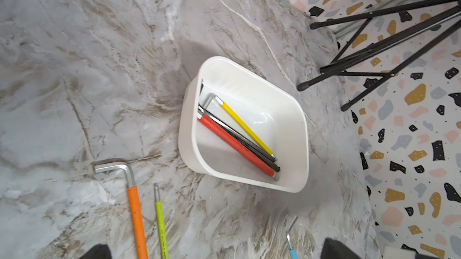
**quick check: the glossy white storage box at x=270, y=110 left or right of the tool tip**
right

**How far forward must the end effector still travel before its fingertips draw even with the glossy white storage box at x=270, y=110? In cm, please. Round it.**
34 cm

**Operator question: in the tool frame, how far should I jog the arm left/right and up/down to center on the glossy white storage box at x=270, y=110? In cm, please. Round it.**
10 cm to the right, then 8 cm down

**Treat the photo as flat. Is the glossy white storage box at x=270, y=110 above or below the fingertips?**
above

